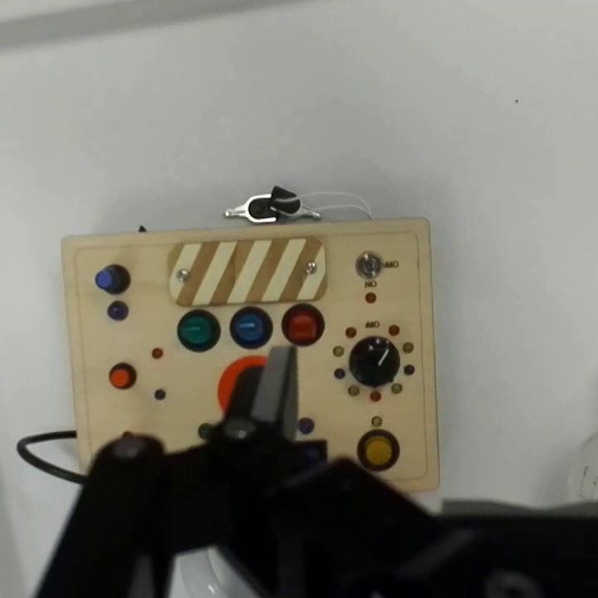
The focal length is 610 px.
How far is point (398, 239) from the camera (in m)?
0.321
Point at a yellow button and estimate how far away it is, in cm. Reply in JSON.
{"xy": [378, 450], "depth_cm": 32.5}
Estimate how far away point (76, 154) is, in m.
0.348
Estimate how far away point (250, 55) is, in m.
0.343
